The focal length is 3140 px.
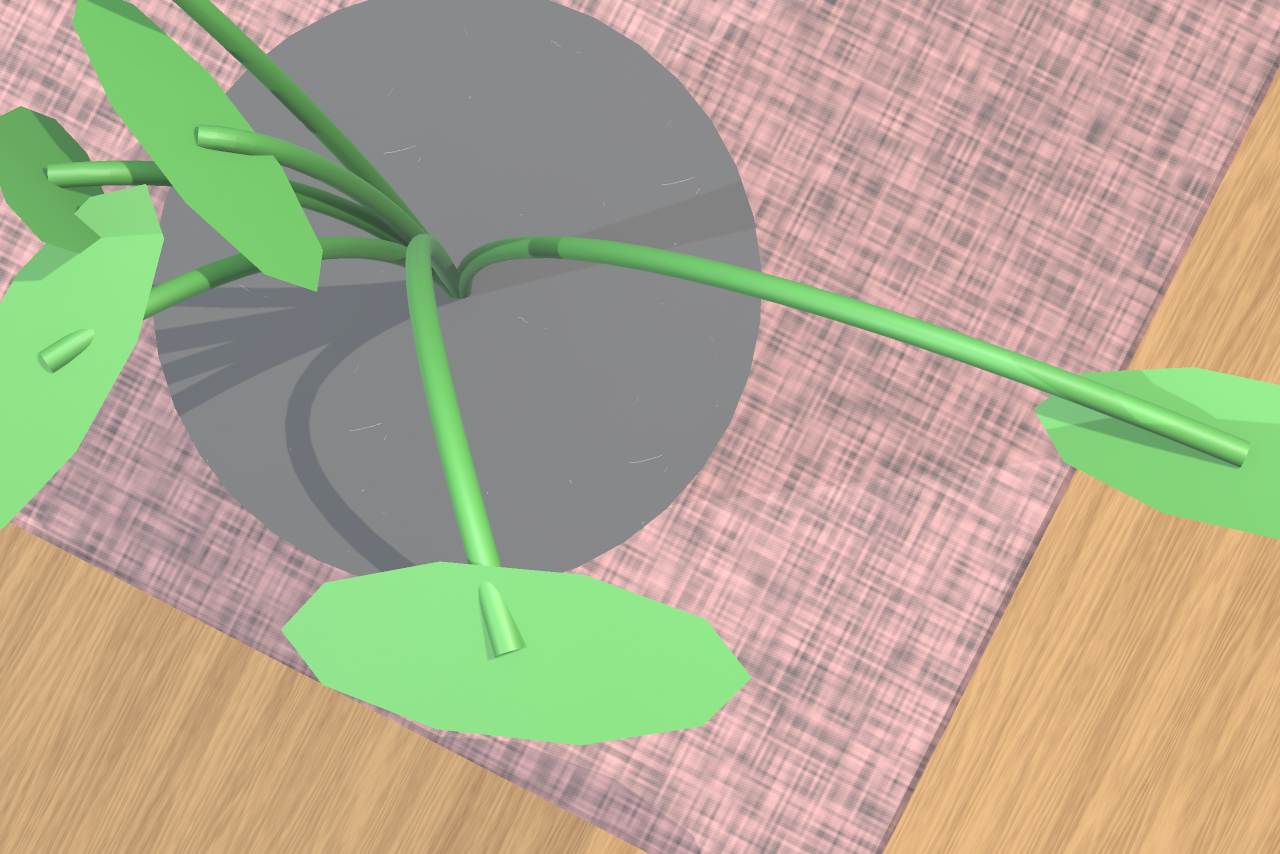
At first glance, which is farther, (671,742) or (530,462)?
(671,742)

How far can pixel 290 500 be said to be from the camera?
676 mm

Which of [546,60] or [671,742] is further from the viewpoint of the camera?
[671,742]

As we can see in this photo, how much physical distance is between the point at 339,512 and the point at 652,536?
0.450ft

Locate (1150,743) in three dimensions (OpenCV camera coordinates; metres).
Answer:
(0.227, 0.141, 1.396)

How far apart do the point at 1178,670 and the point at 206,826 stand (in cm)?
43.8

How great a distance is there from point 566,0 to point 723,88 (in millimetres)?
46

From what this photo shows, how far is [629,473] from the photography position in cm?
67.7

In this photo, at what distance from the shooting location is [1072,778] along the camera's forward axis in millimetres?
1395

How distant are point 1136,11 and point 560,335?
211 millimetres

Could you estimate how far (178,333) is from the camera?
26.75 inches

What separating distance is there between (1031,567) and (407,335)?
0.76 metres

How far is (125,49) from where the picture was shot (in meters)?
0.50

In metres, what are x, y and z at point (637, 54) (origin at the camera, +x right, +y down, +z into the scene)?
(-0.001, -0.081, 0.684)

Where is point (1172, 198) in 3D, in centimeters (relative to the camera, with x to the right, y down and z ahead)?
(13.6, -5.8, 80.2)

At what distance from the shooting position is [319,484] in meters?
0.68

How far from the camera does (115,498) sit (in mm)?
796

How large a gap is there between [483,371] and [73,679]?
0.76 m

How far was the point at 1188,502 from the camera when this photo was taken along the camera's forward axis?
455mm

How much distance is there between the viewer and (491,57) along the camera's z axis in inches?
26.93
